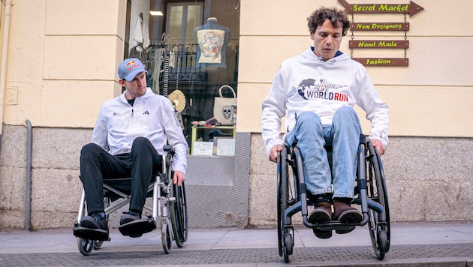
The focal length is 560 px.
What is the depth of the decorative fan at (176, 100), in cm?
770.3
